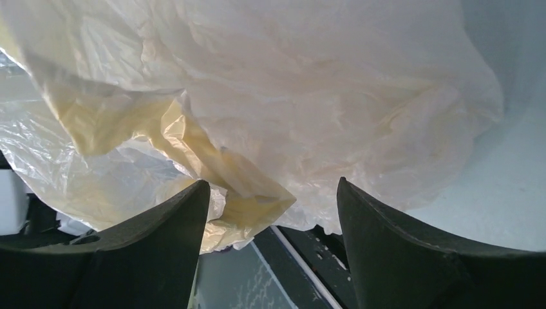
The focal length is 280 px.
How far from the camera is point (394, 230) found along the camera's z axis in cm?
8.1

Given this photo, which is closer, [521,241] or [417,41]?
[521,241]

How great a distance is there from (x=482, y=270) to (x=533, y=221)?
19.5 centimetres

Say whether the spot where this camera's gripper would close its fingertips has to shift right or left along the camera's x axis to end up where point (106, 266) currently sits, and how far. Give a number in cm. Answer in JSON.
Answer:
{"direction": "left", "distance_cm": 3.3}

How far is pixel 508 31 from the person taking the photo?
196 millimetres

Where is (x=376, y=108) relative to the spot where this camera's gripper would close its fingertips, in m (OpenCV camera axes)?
(0.084, -0.054, 0.076)

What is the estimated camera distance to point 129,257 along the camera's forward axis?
0.066m

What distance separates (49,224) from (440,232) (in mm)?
588

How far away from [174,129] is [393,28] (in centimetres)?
19.2

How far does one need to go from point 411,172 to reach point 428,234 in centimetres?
16.6

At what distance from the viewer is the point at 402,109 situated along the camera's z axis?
0.225m

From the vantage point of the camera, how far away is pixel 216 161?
0.150m

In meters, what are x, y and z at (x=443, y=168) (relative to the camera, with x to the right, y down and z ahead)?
(0.137, 0.012, 0.226)

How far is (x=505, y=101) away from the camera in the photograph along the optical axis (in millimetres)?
196

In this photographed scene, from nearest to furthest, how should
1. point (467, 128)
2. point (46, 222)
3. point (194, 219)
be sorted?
point (194, 219)
point (467, 128)
point (46, 222)

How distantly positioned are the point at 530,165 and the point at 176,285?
0.746 feet

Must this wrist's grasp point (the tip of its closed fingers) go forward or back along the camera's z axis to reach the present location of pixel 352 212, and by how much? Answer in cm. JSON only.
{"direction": "back", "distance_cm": 2.9}

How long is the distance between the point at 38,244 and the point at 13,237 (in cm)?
3.6

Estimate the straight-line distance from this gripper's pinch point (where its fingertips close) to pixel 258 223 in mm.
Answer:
23

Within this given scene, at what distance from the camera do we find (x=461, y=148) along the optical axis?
217mm

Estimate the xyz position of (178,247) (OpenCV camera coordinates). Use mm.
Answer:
(-35, 33, 99)

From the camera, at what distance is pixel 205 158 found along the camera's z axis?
148 mm

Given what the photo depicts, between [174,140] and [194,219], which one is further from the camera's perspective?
[174,140]

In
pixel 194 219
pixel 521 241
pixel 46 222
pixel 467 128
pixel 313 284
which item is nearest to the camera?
pixel 194 219

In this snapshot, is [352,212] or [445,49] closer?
[352,212]

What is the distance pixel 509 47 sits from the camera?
19.5 cm

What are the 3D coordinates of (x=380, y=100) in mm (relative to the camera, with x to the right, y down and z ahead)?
(85, -45, 226)
